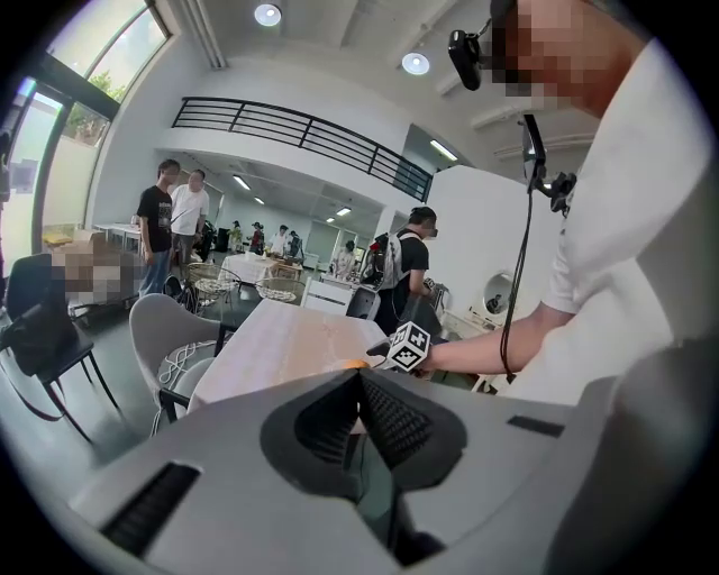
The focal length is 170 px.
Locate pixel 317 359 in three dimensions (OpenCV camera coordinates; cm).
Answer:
(-14.4, 25.4, 54.7)

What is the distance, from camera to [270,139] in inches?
91.82

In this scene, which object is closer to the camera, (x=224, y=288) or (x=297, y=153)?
(x=224, y=288)

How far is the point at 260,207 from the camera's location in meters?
5.631

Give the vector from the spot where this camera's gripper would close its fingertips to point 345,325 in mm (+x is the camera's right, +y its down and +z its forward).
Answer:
(-83, 158, 791)

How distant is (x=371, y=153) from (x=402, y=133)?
1.152m

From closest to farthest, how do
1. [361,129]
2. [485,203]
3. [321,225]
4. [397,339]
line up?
[397,339] → [485,203] → [361,129] → [321,225]

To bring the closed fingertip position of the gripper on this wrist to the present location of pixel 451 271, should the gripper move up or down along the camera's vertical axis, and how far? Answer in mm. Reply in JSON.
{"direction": "up", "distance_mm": 319}

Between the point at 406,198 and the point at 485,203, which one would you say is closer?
the point at 485,203

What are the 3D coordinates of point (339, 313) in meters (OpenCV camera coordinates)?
(-0.154, 0.219, 1.321)

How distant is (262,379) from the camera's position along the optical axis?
15.09 inches

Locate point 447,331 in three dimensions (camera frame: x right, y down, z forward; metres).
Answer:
(1.367, 0.708, 2.404)

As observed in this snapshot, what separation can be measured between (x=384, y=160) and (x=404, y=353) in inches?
161.49

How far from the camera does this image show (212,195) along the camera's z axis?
14.561 feet

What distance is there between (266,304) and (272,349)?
376mm

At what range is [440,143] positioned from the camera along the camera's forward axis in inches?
143.86

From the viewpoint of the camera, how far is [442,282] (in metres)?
2.905

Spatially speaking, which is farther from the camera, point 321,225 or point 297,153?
point 321,225

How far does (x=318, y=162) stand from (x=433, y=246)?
9.152 ft

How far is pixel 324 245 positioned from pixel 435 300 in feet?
17.365

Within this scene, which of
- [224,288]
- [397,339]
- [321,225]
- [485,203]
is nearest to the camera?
[397,339]

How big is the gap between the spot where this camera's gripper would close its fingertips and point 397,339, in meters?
0.302

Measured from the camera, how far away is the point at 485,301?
2.142 meters

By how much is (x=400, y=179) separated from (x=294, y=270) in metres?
3.267

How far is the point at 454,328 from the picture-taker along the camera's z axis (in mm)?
2304

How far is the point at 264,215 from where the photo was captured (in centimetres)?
574.5

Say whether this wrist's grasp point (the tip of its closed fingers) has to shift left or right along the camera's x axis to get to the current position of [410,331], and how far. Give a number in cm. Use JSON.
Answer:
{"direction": "right", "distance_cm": 10.8}
